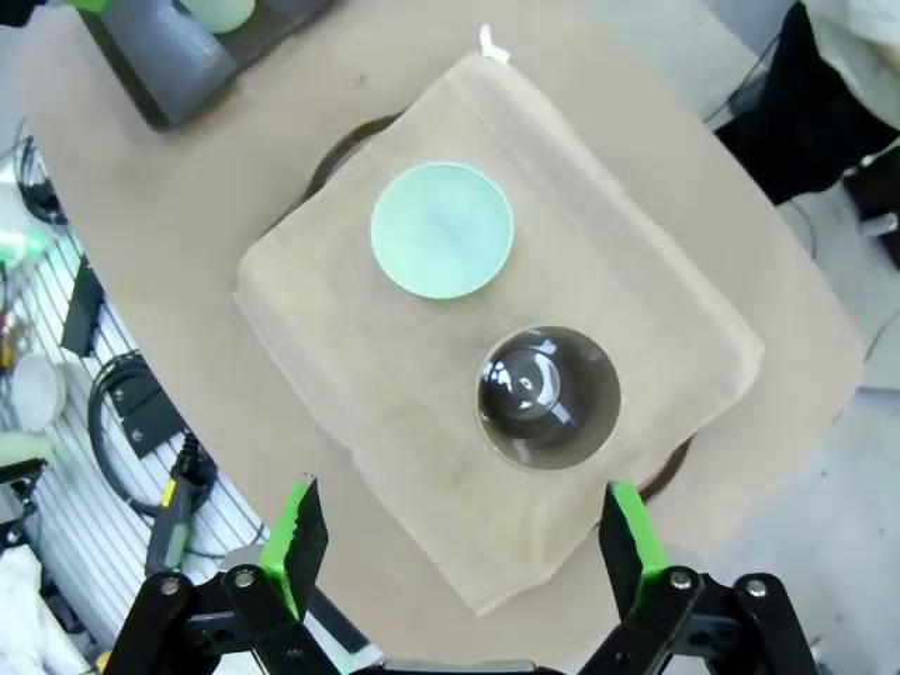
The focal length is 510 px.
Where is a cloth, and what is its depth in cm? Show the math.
Pixel: (383, 362)
Endpoints: (351, 455), (634, 203)
Apparent size = √((634 - 351)² + (455 - 203)²) = 379 px
True size ≈ 34.3 cm
Distance = focal length × true size / apparent size = 510 × 34.3 / 379 = 46.2 cm
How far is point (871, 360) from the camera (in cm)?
122.2
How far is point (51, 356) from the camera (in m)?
0.62
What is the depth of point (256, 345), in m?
0.46
